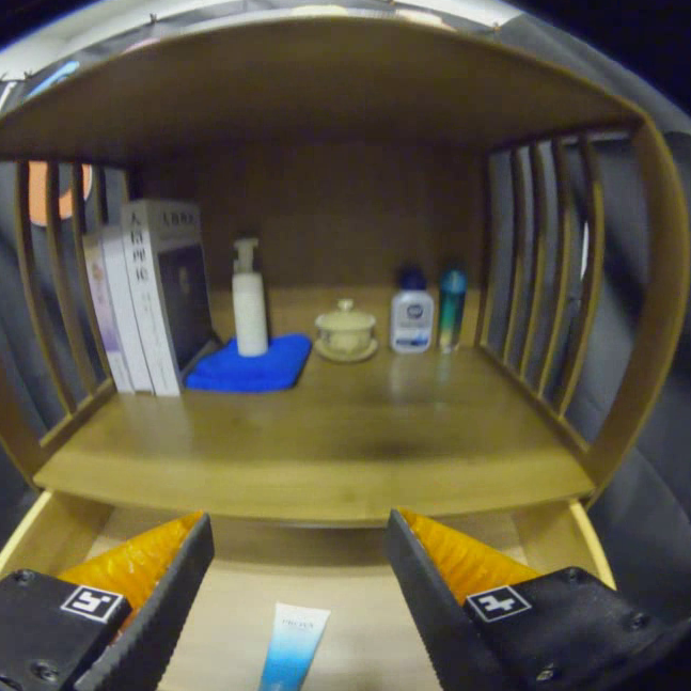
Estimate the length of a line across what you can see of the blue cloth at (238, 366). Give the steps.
Physical size ≈ 14.8 cm
Edges: (191, 371), (306, 360)
Size in the image = √((306 - 191)² + (371 - 360)²) = 116 px
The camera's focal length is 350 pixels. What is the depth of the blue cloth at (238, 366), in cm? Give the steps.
Distance = focal length · physical size / size in the image = 350 · 14.8 / 116 = 44.7 cm
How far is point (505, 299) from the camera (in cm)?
39.4
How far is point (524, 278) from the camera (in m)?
0.331
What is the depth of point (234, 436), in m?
0.323
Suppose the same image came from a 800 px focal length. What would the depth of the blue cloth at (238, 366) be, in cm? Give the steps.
Distance = focal length · physical size / size in the image = 800 · 14.8 / 116 = 102.1 cm
